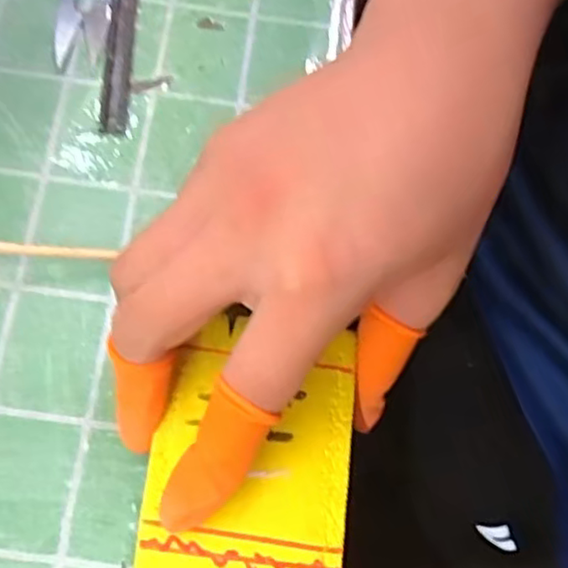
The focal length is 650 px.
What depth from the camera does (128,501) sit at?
23.6cm

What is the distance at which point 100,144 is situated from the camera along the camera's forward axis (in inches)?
10.63

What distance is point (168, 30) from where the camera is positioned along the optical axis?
0.29m

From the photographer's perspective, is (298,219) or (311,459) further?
(311,459)

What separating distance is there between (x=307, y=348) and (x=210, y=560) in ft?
0.27

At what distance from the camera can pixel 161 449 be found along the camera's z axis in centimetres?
22.1

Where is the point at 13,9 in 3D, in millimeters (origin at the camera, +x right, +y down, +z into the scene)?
(-124, -125, 282)

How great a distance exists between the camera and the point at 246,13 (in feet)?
0.97

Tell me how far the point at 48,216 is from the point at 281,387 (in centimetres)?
13.4

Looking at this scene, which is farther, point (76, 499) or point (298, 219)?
point (76, 499)

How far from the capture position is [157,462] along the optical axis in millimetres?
220

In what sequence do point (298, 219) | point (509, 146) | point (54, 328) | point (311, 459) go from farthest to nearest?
point (54, 328) > point (311, 459) > point (509, 146) > point (298, 219)

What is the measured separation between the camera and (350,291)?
0.18 m

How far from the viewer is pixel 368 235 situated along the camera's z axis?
0.18 metres

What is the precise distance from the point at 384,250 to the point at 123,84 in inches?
6.30

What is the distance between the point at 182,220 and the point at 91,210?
80 millimetres

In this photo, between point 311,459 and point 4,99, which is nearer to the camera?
point 311,459

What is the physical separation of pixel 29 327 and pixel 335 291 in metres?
0.14

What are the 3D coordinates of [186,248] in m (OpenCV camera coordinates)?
(-0.030, -0.011, 0.196)

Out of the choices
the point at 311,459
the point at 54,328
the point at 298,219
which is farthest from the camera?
the point at 54,328

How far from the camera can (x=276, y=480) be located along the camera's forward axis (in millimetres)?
222

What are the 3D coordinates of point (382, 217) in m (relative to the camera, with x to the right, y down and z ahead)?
(0.027, -0.019, 0.180)
